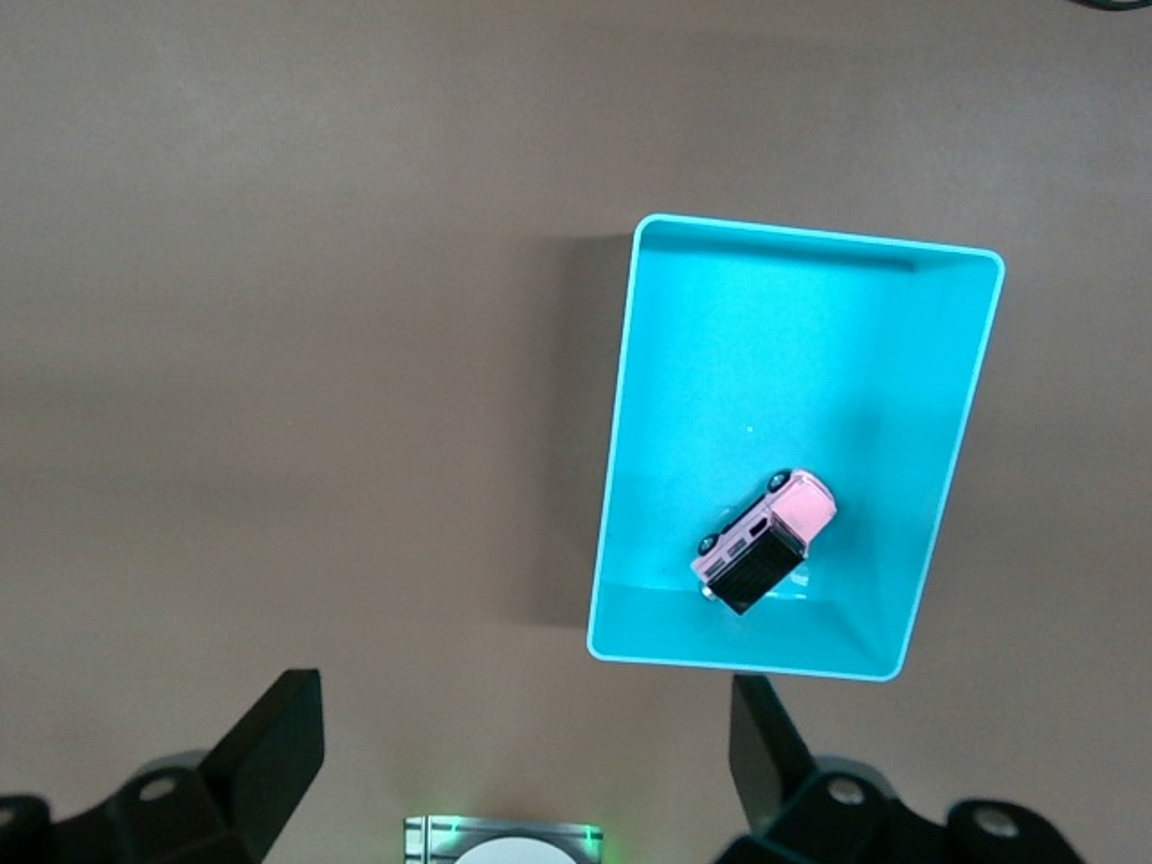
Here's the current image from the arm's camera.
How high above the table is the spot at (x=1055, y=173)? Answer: 0.0 centimeters
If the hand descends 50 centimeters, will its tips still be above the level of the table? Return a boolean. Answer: false
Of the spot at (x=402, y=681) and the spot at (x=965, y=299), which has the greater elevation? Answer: the spot at (x=965, y=299)
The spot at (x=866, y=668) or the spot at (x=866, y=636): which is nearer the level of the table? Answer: the spot at (x=866, y=636)
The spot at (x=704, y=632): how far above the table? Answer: 6.1 centimeters
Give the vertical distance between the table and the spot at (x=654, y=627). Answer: 6.0 centimeters
